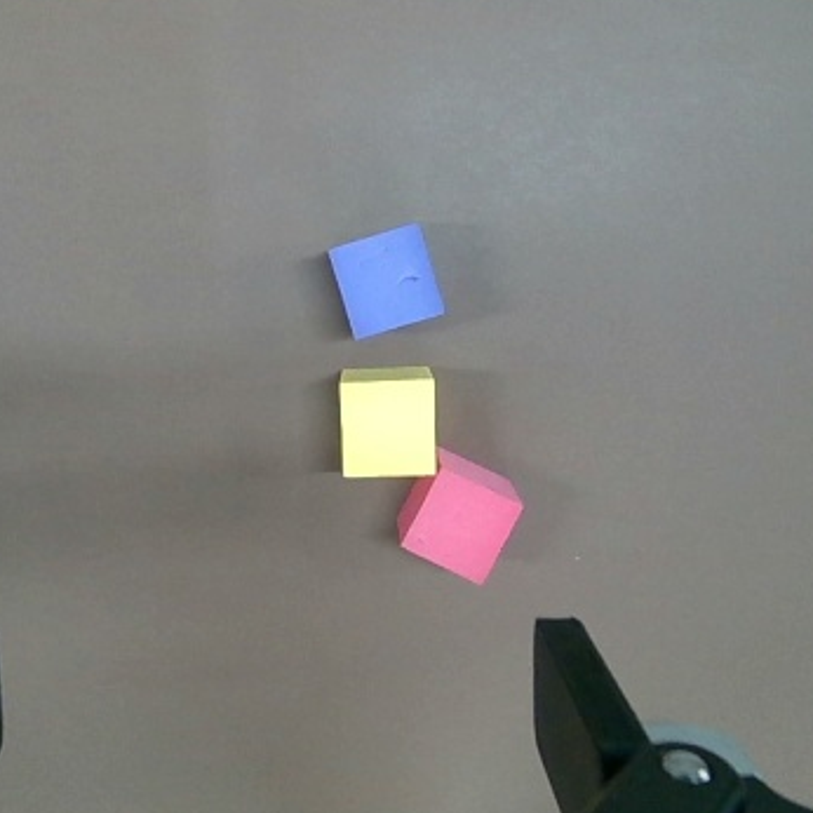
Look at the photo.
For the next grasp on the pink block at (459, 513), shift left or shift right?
I'd say right.
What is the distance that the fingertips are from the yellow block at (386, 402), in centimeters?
About 41.6cm.
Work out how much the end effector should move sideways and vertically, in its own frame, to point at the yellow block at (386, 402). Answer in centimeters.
Go 5.2cm right and 4.9cm down.
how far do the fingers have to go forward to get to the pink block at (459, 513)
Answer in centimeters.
Close to 41.0cm.
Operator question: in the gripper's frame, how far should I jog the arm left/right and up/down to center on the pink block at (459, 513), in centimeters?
The gripper should go 9.9cm right and 12.2cm down.
